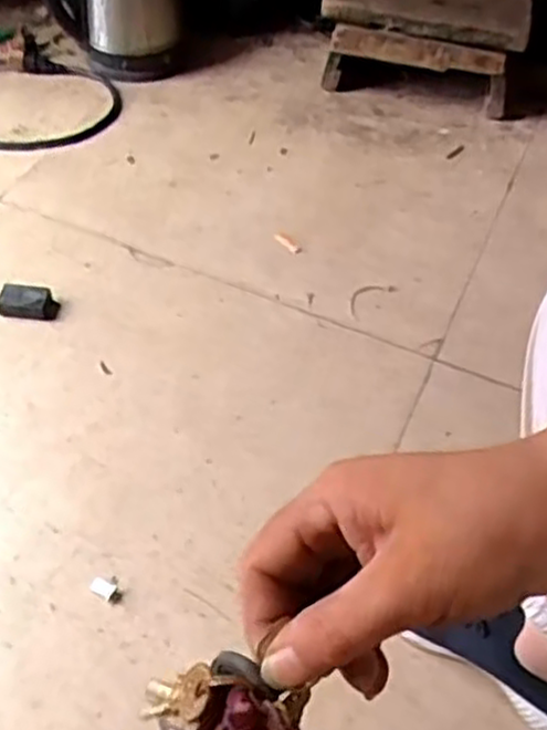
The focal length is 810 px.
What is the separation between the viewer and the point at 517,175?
44.59 inches

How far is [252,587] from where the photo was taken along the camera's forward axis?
0.287 m

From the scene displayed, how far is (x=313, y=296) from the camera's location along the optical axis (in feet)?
3.185

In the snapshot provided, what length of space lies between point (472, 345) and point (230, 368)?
0.284 m

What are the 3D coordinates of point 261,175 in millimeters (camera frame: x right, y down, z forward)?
(-16, -257, 1103)

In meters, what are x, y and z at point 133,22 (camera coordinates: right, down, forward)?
(-0.197, -0.481, 1.151)

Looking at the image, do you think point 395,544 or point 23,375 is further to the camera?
point 23,375

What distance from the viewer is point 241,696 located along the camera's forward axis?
0.268m

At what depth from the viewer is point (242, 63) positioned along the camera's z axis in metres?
1.272

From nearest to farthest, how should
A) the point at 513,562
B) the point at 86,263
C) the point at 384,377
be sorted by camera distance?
the point at 513,562 → the point at 384,377 → the point at 86,263

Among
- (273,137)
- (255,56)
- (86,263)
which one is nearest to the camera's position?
(86,263)

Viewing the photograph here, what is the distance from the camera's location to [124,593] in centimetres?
73.6

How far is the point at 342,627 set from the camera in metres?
0.258

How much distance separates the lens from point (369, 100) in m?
1.211

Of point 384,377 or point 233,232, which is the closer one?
point 384,377

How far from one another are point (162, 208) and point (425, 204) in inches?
13.81

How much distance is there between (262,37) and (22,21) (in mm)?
383

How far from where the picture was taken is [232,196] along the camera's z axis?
3.537 ft

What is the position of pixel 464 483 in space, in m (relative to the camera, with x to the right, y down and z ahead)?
(0.062, 0.038, 0.259)

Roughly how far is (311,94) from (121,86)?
0.924 ft

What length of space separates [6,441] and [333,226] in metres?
0.482

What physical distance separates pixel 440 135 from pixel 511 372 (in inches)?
17.42
